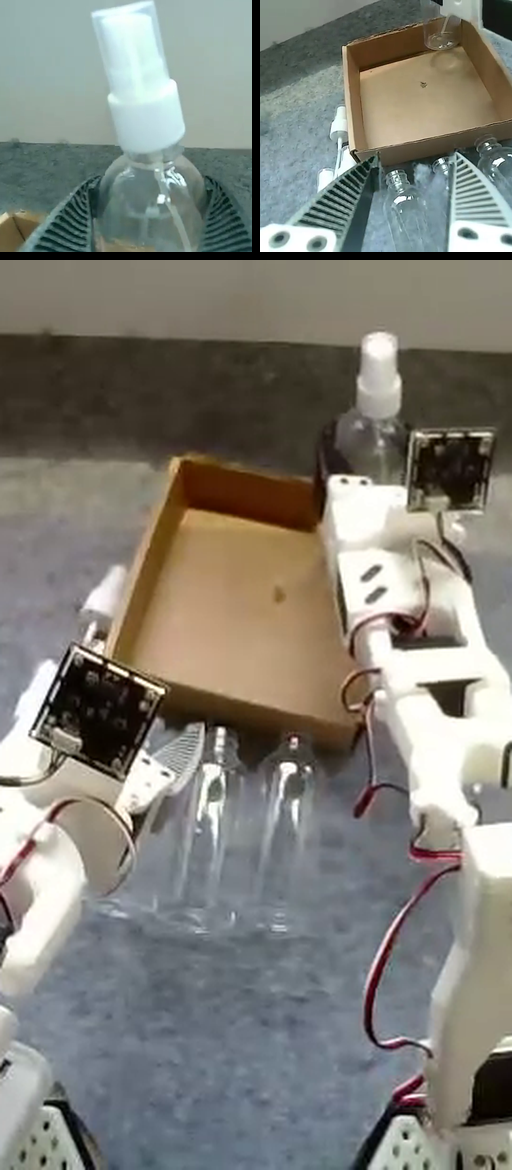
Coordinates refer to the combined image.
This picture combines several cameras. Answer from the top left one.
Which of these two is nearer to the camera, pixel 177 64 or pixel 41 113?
pixel 177 64

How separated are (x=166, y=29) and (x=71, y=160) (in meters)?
0.168

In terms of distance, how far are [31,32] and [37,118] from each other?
9.6 cm

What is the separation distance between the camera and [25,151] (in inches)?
13.42

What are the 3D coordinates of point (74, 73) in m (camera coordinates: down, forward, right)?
(-0.054, 0.296, -0.052)

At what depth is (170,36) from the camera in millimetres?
250

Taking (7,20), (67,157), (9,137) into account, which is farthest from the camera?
(9,137)

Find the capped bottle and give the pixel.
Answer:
[142,163]

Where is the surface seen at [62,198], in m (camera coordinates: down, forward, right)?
(0.065, 0.262, -0.057)

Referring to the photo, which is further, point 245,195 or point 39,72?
point 39,72

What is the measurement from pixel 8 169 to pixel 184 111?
19.5cm

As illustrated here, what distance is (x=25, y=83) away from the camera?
12.50 inches

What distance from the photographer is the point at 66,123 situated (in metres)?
0.330

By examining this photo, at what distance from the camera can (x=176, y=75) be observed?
0.872 ft

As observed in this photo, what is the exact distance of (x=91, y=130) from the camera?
0.325 metres

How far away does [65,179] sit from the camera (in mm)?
285

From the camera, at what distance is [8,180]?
0.297 m

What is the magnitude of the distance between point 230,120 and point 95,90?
143mm
